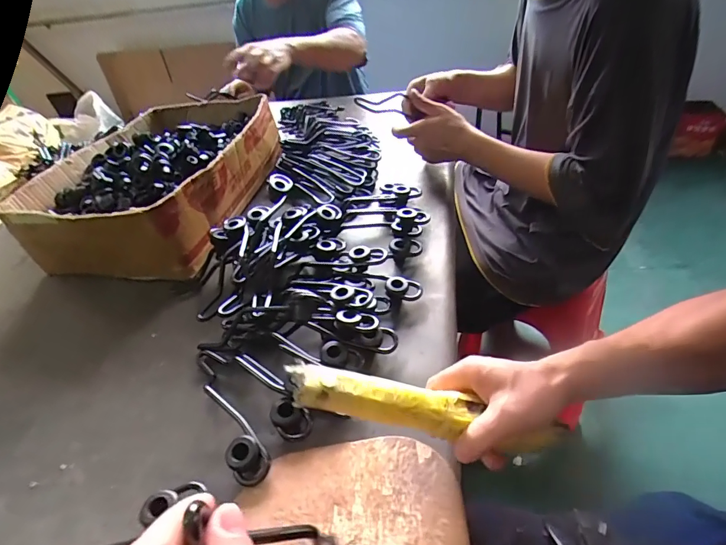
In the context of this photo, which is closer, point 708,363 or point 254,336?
point 708,363

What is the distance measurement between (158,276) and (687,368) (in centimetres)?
69.7

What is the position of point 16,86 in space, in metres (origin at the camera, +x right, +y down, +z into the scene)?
(-1.704, -0.923, 2.184)

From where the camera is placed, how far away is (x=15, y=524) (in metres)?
0.427

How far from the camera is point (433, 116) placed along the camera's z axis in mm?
739

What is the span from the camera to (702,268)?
1558 millimetres

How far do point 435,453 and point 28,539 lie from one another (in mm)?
391

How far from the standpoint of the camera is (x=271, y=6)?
116.9 cm

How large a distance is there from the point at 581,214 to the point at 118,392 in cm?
71.7

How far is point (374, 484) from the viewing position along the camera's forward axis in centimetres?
38.2

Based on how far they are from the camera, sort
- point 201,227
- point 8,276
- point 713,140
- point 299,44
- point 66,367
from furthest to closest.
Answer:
1. point 713,140
2. point 299,44
3. point 8,276
4. point 201,227
5. point 66,367

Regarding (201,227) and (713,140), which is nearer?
(201,227)

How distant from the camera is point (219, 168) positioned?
67.6 centimetres

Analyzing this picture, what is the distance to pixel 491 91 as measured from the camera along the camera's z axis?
0.849m

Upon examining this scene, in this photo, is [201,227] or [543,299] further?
[543,299]

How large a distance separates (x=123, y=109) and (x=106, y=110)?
297 mm

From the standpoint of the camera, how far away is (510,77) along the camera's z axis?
2.675 ft

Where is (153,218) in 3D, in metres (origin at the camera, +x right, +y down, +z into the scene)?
(-0.281, -0.073, 0.583)

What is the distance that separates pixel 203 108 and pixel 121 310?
0.478 m

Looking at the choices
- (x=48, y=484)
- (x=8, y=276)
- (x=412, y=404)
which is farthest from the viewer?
(x=8, y=276)

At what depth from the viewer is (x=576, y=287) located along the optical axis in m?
0.795

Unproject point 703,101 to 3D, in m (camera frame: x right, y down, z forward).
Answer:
(1.785, -0.892, 1.998)

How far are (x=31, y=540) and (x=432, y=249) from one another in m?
0.554
